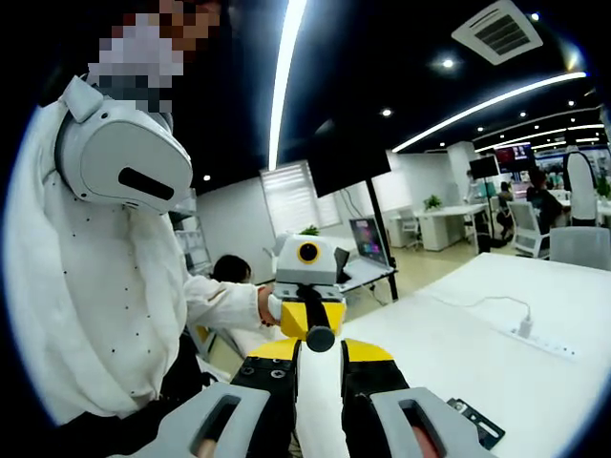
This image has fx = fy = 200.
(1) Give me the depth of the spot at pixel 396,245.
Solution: 4.55m
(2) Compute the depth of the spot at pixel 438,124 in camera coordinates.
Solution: 3.21m
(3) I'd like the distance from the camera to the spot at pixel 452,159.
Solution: 4.70m
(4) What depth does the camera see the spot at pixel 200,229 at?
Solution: 2.79m
